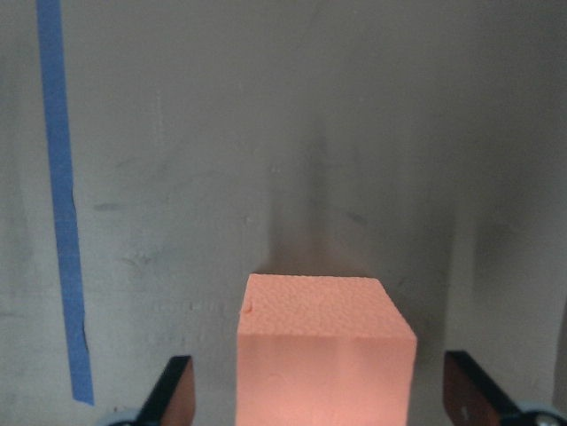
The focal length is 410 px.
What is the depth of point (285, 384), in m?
0.134
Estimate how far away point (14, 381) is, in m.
0.197
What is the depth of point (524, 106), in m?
0.176
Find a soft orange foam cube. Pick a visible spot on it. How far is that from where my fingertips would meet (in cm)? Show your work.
Where the fingertips would meet: pixel (315, 362), depth ≈ 16.0 cm
Soft orange foam cube: pixel (328, 343), depth ≈ 13.2 cm
Forward = object depth − fingertip depth = 13.2 − 16.0 = -2.8 cm
Right of the fingertips ≈ 0.2 cm
Down from the fingertips ≈ -1.6 cm
Straight-line distance = √(forward² + right² + down²) = √((-2.8)² + 0.2² + (-1.6)²) = 3.2 cm
